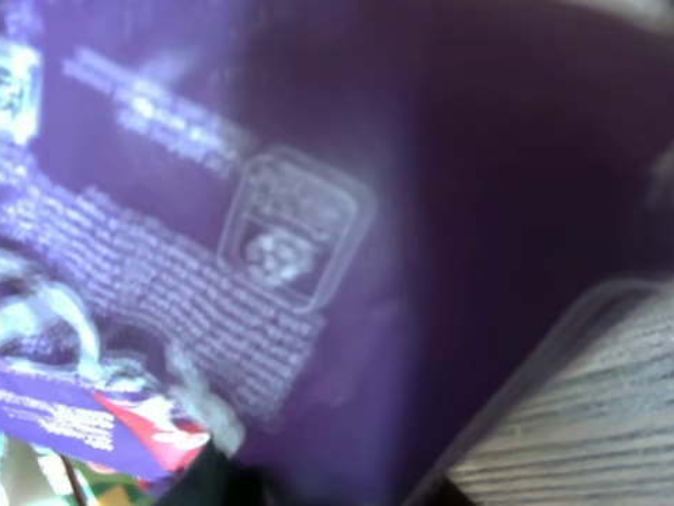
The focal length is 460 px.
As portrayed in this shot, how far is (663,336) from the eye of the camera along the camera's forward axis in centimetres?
8.8

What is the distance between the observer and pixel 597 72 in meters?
0.06

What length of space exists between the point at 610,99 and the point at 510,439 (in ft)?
0.27

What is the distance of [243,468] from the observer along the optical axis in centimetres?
7.0

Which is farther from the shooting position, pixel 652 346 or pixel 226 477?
pixel 652 346

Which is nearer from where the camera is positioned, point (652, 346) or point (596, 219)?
point (596, 219)

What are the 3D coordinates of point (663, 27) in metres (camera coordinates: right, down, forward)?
(0.045, -0.031, 0.065)

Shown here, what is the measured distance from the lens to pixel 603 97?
64mm

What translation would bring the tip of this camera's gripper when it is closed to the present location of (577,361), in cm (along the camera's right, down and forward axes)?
(5.5, -1.2, 0.2)

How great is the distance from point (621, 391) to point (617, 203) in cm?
4.8

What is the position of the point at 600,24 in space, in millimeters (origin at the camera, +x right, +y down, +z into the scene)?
(36, -31, 63)

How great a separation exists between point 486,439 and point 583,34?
9.2cm

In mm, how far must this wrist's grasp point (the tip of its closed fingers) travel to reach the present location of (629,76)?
80

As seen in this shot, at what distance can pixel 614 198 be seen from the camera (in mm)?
68

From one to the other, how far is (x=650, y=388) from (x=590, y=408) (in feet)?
0.04

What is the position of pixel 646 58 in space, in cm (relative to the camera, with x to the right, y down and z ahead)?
(4.3, -2.7, 6.4)

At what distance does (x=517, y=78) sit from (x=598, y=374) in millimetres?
66

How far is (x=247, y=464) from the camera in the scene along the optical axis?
2.85 inches

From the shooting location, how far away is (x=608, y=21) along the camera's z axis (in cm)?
6.3

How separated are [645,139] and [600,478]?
3.14 inches

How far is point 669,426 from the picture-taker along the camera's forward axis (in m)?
0.10

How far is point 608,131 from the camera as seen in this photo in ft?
0.21
